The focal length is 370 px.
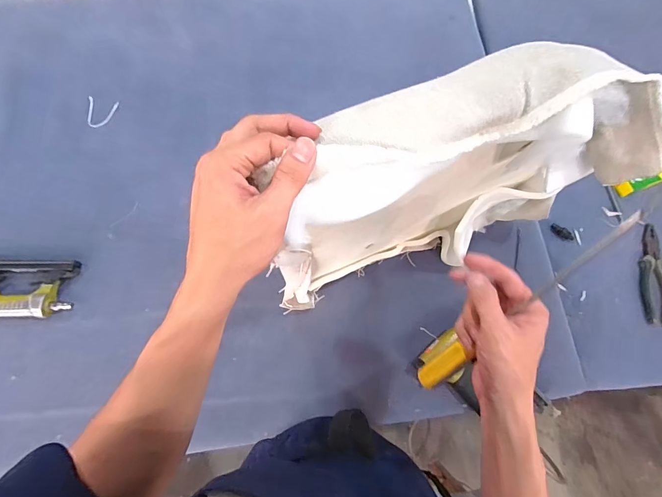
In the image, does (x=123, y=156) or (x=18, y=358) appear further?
(x=123, y=156)

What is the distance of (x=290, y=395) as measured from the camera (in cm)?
63.6

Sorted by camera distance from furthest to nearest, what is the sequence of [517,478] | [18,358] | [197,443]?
[18,358], [197,443], [517,478]

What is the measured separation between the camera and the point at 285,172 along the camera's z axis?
0.828ft

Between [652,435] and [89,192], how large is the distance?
186.6cm

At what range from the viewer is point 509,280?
0.33 meters

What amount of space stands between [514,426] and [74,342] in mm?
717

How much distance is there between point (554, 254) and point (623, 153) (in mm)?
345

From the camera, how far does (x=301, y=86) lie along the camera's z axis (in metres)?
0.87

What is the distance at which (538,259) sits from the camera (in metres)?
0.68

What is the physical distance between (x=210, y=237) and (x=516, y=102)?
0.879 ft

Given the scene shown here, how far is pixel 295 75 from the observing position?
882mm

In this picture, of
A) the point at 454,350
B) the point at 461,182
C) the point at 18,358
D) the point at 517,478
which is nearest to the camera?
the point at 517,478

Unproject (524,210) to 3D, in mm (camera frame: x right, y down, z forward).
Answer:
(319, -63, 586)

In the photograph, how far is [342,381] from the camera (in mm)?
629

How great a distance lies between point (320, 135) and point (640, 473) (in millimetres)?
1672

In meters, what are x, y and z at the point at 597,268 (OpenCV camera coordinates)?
(0.516, 0.039, 0.678)

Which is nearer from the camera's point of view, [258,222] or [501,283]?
[258,222]

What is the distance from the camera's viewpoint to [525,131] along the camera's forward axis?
315mm

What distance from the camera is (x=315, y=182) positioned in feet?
0.90

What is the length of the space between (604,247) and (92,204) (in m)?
0.99

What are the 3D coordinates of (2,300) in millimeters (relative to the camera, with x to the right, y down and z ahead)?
(-542, 85, 665)

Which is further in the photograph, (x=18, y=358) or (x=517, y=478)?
(x=18, y=358)
